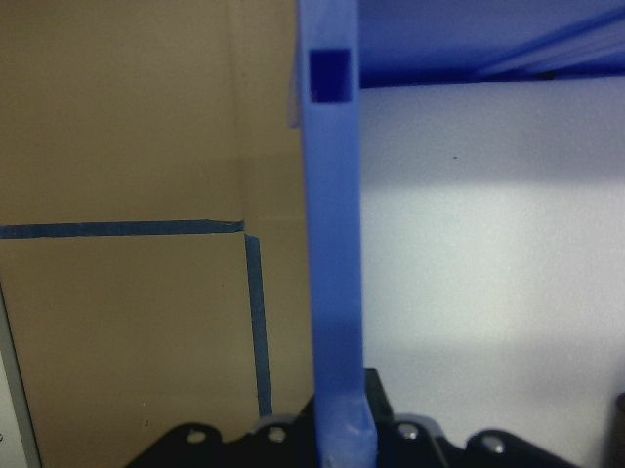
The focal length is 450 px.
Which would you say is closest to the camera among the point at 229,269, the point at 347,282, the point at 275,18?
the point at 347,282

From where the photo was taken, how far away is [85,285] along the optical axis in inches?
12.99

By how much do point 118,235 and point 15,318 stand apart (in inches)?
4.26

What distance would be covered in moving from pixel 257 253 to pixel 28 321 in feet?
0.60

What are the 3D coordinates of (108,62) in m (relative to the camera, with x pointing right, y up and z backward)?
(-0.135, 0.111, -0.294)

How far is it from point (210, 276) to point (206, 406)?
0.11 metres

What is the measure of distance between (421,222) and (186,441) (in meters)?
0.22

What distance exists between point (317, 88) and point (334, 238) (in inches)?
1.23

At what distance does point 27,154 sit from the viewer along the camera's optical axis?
12.17 inches

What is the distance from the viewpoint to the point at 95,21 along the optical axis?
0.946 feet

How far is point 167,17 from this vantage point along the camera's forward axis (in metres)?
0.29

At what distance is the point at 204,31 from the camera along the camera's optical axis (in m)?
0.29

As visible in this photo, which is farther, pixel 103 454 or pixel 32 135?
pixel 103 454

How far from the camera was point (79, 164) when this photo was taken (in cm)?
31.0

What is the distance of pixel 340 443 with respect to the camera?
10.8 centimetres

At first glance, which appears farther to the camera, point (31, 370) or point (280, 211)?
point (31, 370)

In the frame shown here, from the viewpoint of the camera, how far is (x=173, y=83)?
0.30 metres

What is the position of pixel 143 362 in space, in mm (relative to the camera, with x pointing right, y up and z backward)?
(-132, -98, -343)

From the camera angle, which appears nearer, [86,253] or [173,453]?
[173,453]

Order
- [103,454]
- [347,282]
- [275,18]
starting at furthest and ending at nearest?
1. [103,454]
2. [275,18]
3. [347,282]

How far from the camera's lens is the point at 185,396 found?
0.35 m

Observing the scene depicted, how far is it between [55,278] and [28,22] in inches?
6.85

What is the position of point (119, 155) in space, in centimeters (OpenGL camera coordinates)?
(-13.4, 5.3, -30.7)
